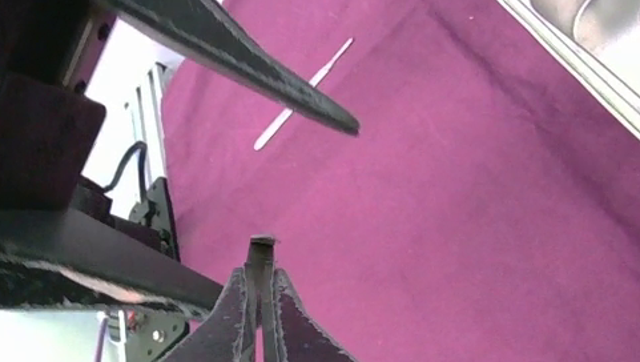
(1) By how much does the camera's distance to the surface at (260, 111) exceed its distance to the surface at (576, 179)? (in centimetres)
Solution: 23.1 cm
(2) Estimate how far from the lens the surface at (164, 37) is. (in centimetres)
Solution: 13.7 cm
(3) I want to know how far the surface at (260, 111) is from the surface at (399, 278). (in centimetres)
Solution: 23.9 cm
(4) What's the camera's distance to the surface at (160, 105)? (in centimetres)
Solution: 68.8 cm
(5) How far is the surface at (399, 278) from me, looking through this camera? (in centimetres)
Solution: 34.3 cm
(6) What's the length of the vector from the surface at (576, 179) to the surface at (164, 37)? (in centimetres)
Solution: 22.6 cm
(7) I need the actual distance from the surface at (160, 105) to the surface at (198, 120), not the on-screen one. (in centimetres)
Solution: 11.2 cm
